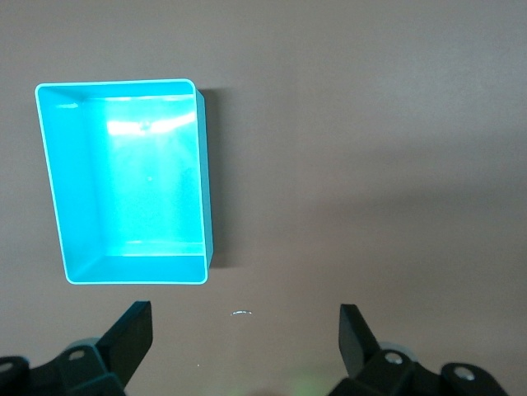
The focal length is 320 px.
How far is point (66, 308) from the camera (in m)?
0.660
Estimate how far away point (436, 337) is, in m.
0.651
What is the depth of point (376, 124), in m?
0.563
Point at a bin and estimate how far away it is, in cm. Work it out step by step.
Location: (58, 198)
Opposite edges: (119, 82), (130, 283)
Apparent size = sqrt((130 - 119)^2 + (283 - 82)^2) = 201 px
Real size: about 32.4 cm
Depth = focal length * real size / apparent size = 320 * 32.4 / 201 = 51.6 cm
